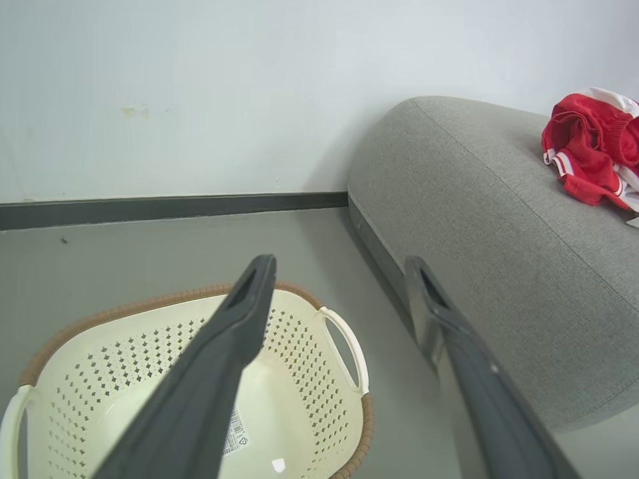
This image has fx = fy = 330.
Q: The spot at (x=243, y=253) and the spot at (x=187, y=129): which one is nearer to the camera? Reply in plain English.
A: Between the spot at (x=243, y=253) and the spot at (x=187, y=129), the one that comes first in depth is the spot at (x=187, y=129).
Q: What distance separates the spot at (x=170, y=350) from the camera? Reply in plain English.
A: The distance from the camera to the spot at (x=170, y=350) is 416 millimetres.
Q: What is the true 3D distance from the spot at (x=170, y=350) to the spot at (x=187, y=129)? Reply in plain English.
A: The real-world distance between the spot at (x=170, y=350) and the spot at (x=187, y=129) is approximately 340 millimetres.
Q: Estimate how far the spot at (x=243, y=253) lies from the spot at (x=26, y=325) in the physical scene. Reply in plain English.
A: The 3D distance between the spot at (x=26, y=325) and the spot at (x=243, y=253) comes to 327 millimetres.
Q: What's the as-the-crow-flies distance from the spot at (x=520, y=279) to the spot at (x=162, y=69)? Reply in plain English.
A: A straight line from the spot at (x=520, y=279) to the spot at (x=162, y=69) would be 552 millimetres long.
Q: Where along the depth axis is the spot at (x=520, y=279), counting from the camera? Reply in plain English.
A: Measured from the camera, the spot at (x=520, y=279) is 392 millimetres away.
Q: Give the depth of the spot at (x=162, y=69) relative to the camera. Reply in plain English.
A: In this image, the depth of the spot at (x=162, y=69) is roughly 453 millimetres.
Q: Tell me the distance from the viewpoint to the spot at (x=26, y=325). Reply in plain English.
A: The z-distance from the camera to the spot at (x=26, y=325) is 429 millimetres.
